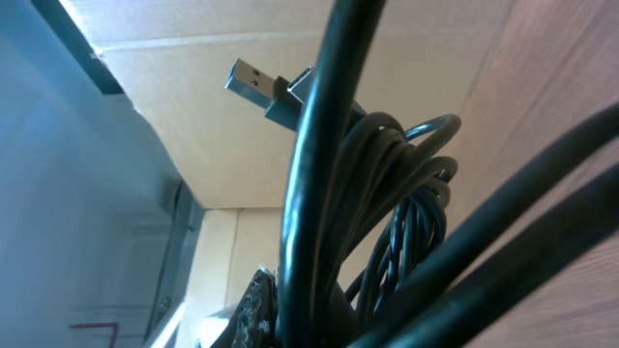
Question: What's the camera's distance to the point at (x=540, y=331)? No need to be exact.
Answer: 50 cm.

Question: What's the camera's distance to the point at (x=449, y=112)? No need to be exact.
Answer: 73 cm.

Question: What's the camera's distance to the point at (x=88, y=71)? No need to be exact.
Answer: 267 cm.

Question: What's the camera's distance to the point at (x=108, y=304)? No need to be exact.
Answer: 304 cm.

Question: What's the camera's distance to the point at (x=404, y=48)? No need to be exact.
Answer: 59 cm.

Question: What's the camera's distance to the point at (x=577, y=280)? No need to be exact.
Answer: 42 cm.

